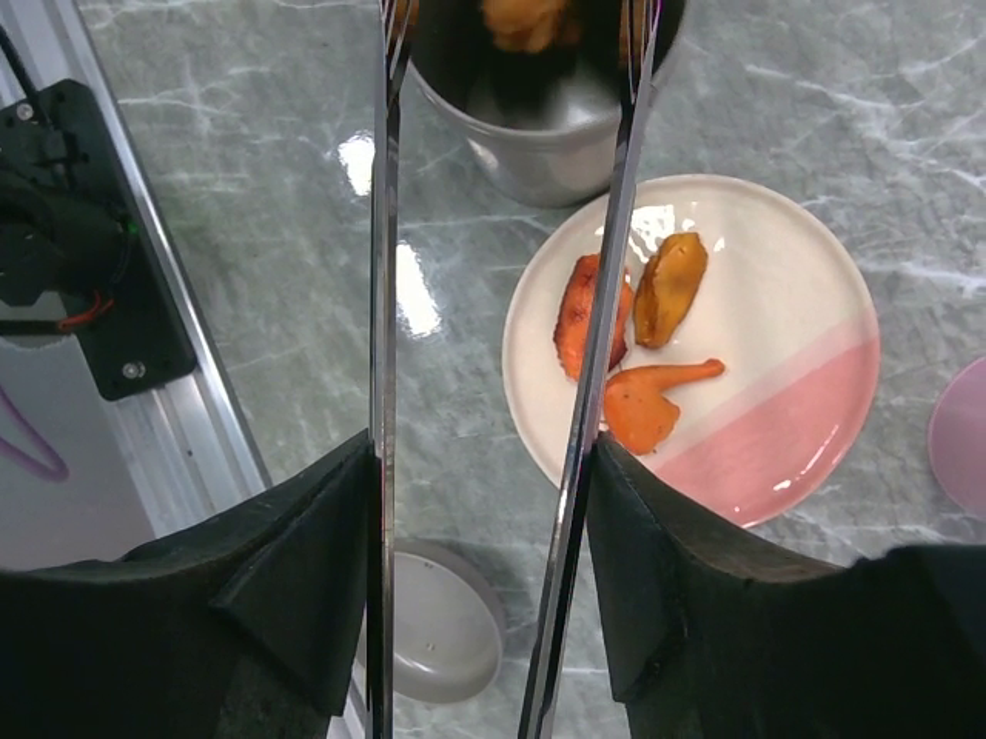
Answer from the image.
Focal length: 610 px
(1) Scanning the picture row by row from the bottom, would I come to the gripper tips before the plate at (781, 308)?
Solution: yes
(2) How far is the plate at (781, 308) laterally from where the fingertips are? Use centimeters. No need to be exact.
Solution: right 16
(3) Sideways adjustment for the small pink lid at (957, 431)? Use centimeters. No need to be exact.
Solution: right 26
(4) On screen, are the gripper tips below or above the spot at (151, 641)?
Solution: above
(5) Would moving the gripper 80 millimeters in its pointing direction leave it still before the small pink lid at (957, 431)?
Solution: yes
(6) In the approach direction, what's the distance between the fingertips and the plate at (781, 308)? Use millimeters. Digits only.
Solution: 164
